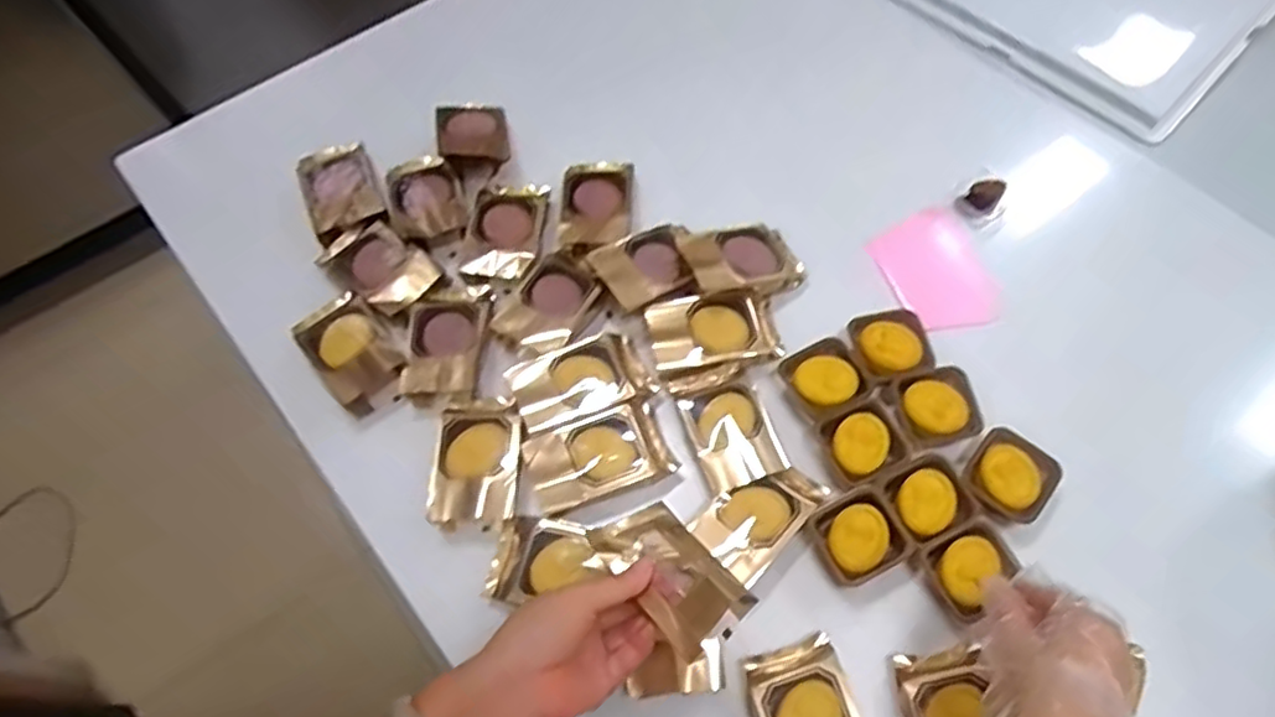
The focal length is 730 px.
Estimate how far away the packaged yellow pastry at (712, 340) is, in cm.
61.5
